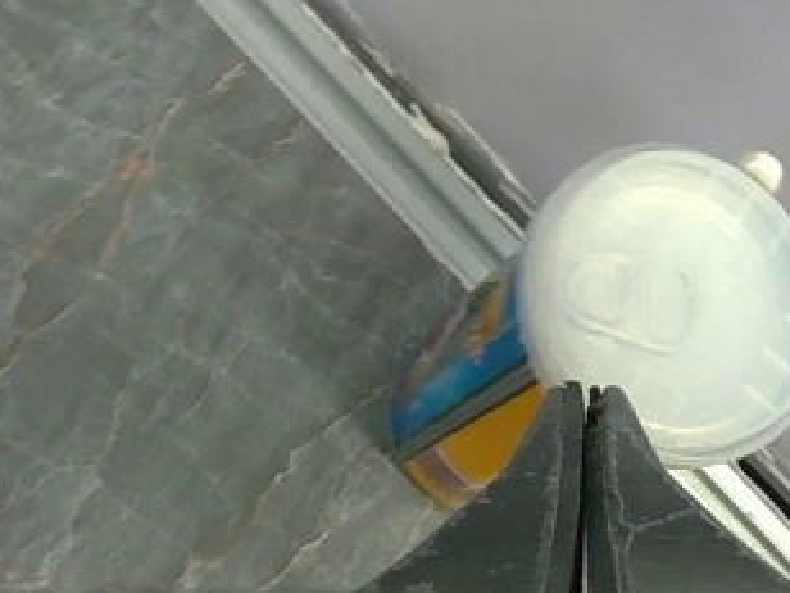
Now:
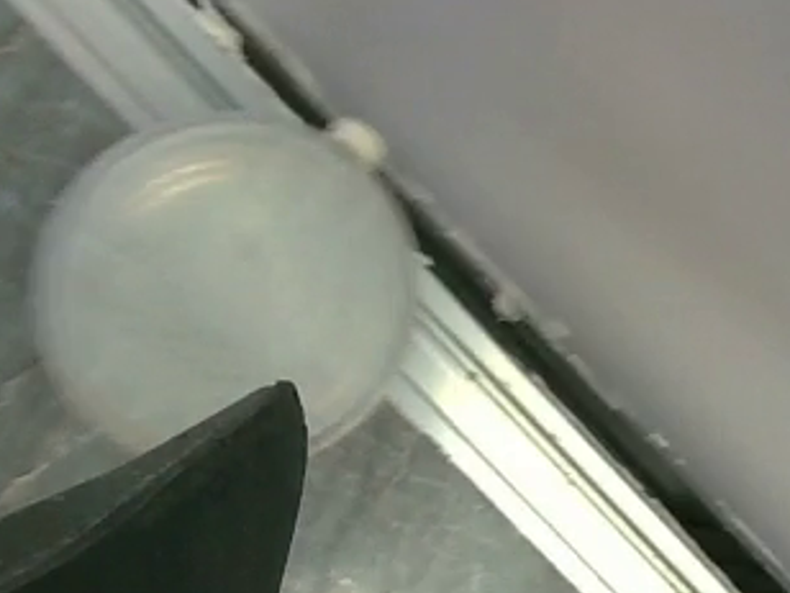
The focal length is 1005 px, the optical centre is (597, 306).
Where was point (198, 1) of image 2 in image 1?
[412, 109]
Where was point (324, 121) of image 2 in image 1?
[525, 218]
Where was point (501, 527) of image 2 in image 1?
out of view
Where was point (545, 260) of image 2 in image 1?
hidden
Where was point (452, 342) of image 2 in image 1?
hidden
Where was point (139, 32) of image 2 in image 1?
[363, 136]
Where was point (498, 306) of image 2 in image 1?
hidden
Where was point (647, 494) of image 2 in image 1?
out of view
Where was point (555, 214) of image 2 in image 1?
hidden
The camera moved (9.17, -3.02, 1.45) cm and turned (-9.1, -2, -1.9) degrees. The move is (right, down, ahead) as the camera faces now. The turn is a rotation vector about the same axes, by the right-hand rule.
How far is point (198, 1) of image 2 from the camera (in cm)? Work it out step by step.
In image 1: (412, 109)
Lens distortion: small
Corrected for the turn = (412, 109) rotated by (9.1, 2, 1.9) degrees = (450, -68)
Shift in x = 450 - 198 = 252 px
Pixels from centre = 450 - 597 = -147 px
Depth = (focal length × move right - pixels from centre × move ahead) / shift = (1005 × 9.17 - (-147) × 1.45) / 252 = (9215.85 - (-213.15)) / 252 = 9429 / 252 = 37.4 cm
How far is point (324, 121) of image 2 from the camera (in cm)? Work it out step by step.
In image 1: (525, 218)
Lens distortion: small
Corrected for the turn = (525, 218) rotated by (9.1, 2, 1.9) degrees = (565, 52)
Shift in x = 565 - 324 = 241 px
Pixels from centre = 565 - 597 = -32 px
Depth = (focal length × move right - pixels from centre × move ahead) / shift = (1005 × 9.17 - (-32) × 1.45) / 241 = (9215.85 - (-46.4)) / 241 = 9262.25 / 241 = 38.4 cm
